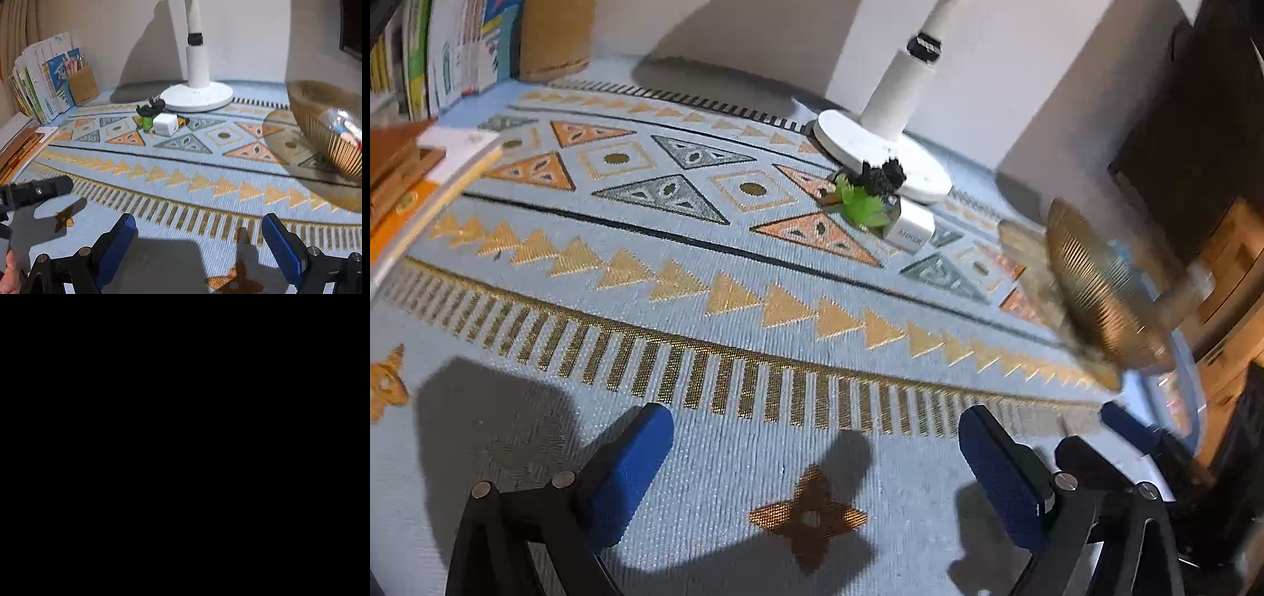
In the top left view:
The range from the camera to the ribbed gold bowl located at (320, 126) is 124 millimeters.
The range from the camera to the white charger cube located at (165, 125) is 250 millimeters.
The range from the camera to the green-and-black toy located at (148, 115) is 268 millimeters.
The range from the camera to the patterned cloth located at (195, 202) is 162 millimeters.
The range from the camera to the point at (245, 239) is 121 millimeters.
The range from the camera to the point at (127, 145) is 259 millimeters.
